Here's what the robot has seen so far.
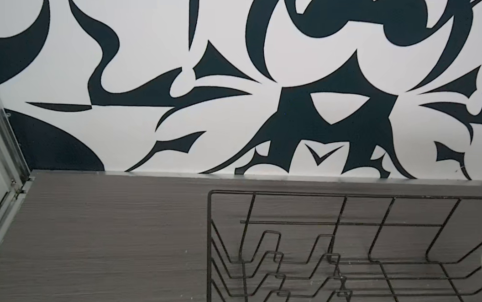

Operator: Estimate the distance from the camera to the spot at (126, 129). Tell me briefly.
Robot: Depth: 57.1 cm.
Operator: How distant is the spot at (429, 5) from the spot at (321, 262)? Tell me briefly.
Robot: 42.6 cm or so.
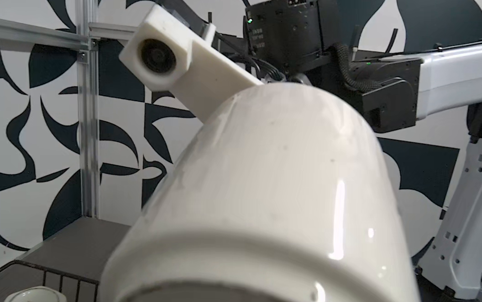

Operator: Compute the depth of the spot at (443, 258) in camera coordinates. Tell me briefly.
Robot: Looks like 40.5 cm.
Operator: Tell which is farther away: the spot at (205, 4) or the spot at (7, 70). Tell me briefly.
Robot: The spot at (205, 4) is deeper.
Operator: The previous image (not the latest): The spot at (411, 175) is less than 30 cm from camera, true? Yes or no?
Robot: no
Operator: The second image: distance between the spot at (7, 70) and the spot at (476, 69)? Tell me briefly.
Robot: Roughly 74.0 cm in a straight line.
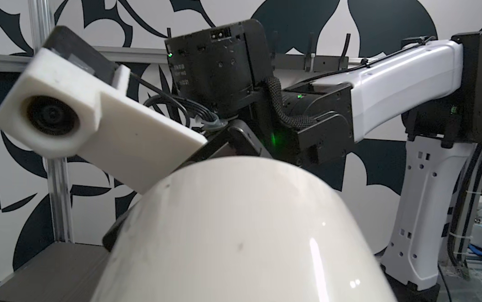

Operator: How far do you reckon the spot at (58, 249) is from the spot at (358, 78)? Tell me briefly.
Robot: 77.6 cm or so.
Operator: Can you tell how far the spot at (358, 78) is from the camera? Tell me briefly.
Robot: Close to 28.7 cm.
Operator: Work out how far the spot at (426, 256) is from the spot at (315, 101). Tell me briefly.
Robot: That's roughly 30.0 cm.
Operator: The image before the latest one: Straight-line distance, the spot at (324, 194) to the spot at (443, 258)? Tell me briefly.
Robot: That's roughly 44.2 cm.
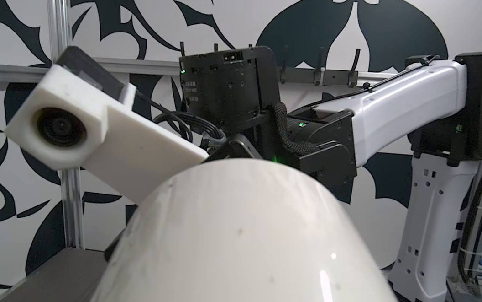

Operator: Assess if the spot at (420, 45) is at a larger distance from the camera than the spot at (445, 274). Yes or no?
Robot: yes
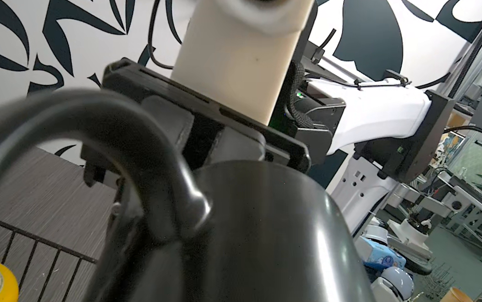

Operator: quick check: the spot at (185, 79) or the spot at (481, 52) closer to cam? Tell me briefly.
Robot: The closer one is the spot at (185, 79).
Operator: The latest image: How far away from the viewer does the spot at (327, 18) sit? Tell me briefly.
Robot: The spot at (327, 18) sits about 68.3 cm away.
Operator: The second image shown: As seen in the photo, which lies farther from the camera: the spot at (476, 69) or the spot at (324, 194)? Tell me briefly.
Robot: I think the spot at (476, 69).
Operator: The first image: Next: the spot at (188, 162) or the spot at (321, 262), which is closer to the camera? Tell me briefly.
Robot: Looks like the spot at (321, 262).
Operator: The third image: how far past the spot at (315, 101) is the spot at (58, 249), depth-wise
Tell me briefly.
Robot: Looks like 48.8 cm.
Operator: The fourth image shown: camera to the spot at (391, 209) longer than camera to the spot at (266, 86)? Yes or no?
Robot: yes
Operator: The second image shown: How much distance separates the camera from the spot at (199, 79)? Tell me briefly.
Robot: 18.6 cm or so.
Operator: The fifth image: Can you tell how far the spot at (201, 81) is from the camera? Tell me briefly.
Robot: Close to 13.6 cm.
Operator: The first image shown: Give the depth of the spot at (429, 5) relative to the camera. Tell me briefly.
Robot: 50.3 cm, roughly.
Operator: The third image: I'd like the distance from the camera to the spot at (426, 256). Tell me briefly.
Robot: Depth: 40.8 cm.
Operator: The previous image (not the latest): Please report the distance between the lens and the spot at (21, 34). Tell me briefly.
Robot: Close to 67.4 cm.
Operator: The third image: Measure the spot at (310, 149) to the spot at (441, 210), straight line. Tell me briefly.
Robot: I get 27.1 cm.
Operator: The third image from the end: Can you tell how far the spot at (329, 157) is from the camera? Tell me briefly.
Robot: Close to 25.0 cm.
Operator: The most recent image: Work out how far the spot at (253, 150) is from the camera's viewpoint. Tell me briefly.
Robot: I'd say 12.2 cm.
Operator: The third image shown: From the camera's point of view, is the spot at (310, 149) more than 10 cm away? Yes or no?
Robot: yes
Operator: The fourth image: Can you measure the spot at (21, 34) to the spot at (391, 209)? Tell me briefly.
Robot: About 92.3 cm.
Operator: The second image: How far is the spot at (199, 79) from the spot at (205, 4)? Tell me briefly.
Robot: ~60.6 cm
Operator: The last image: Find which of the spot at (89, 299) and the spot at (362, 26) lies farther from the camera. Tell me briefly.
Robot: the spot at (362, 26)
